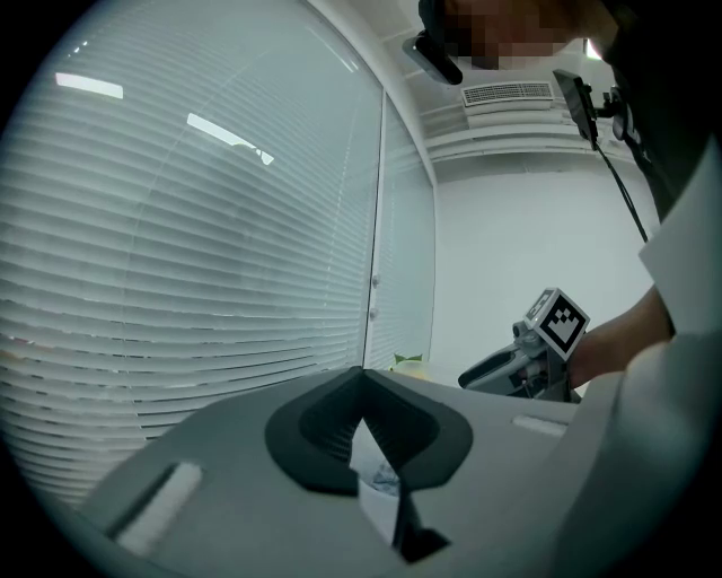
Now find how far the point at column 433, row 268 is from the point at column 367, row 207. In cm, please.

112.2 centimetres

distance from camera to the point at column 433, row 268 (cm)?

147.1 centimetres

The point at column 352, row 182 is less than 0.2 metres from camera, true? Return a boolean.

False

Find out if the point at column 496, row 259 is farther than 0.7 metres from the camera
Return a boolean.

True

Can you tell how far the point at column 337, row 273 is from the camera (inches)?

17.5 inches

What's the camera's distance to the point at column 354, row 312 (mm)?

506 millimetres

